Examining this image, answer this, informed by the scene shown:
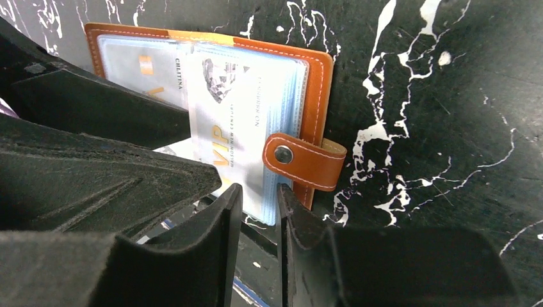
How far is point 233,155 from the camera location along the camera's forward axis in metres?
0.155

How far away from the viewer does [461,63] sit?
0.098 metres

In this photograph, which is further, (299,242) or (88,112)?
(88,112)

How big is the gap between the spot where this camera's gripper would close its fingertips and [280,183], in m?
0.013

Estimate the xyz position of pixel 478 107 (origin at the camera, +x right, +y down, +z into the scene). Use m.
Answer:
(0.075, -0.018, 0.100)

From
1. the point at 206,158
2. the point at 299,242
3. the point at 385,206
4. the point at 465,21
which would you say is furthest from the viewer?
the point at 206,158

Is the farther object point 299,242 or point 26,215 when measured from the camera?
point 26,215

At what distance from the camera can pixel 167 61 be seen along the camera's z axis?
0.153 m

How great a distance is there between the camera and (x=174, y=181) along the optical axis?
0.116 meters

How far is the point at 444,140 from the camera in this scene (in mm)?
110

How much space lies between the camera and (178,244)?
0.223ft

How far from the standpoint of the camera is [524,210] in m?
0.104

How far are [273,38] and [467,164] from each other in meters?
0.102

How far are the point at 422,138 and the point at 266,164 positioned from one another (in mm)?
69

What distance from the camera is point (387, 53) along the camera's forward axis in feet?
0.362

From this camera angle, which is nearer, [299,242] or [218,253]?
[299,242]

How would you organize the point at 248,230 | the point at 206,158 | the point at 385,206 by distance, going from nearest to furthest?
the point at 385,206 → the point at 206,158 → the point at 248,230

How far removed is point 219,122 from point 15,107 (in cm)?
9.6

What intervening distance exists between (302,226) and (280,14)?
0.326 ft

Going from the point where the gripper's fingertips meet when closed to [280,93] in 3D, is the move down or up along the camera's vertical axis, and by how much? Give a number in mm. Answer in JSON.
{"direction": "up", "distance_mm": 46}

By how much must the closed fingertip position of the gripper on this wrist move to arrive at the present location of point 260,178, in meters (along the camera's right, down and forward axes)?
(0.002, -0.005, 0.002)

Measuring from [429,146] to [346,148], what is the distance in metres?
0.036

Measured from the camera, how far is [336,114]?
0.437ft

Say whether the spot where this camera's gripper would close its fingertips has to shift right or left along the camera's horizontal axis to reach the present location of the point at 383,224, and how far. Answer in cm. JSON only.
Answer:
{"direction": "right", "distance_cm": 6.5}

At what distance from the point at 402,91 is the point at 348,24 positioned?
0.116 feet

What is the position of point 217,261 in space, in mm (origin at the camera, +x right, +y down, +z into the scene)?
(-18, 35, 93)

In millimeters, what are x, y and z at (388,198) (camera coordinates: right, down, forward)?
(56, 20, 134)
